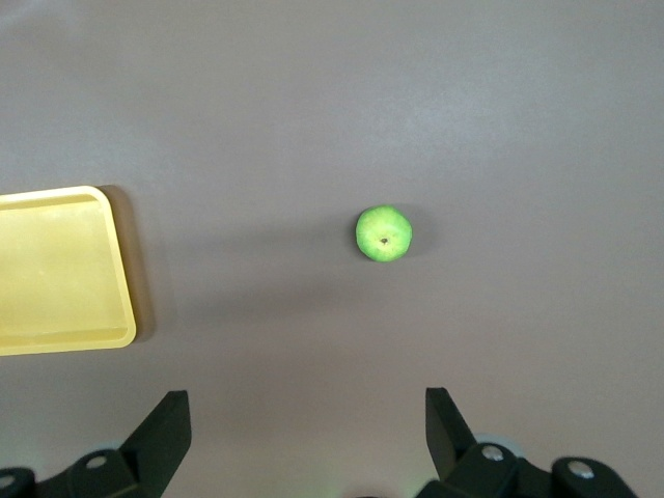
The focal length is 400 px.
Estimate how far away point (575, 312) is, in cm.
59.2
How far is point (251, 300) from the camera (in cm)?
64.0
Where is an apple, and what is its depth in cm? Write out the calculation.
Position in the image: (384, 232)
Endpoints: (355, 233), (412, 233)
Size in the image = 412 − 355 = 57 px
True size ≈ 7.6 cm
Distance from the camera = focal length × true size / size in the image = 400 × 7.6 / 57 = 53.3 cm
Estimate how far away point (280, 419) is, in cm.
67.7
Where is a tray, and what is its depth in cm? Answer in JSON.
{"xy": [122, 281], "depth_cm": 62.5}
